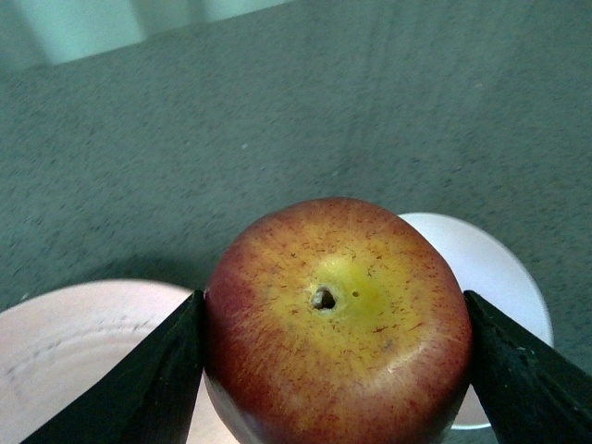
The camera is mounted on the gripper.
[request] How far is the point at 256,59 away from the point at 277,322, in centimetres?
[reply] 37.1
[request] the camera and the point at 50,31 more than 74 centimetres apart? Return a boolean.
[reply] False
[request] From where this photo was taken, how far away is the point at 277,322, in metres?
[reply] 0.082
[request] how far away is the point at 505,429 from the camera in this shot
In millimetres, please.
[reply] 81
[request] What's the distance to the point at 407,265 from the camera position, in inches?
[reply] 3.5
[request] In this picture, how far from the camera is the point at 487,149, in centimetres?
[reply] 33.6
